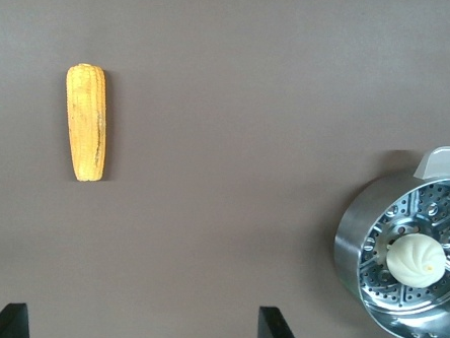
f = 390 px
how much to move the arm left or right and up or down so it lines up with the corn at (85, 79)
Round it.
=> 0.10 m left, then 0.14 m up.
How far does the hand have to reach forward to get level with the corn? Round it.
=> 0.35 m.
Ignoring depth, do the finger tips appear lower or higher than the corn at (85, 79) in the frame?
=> Lower.
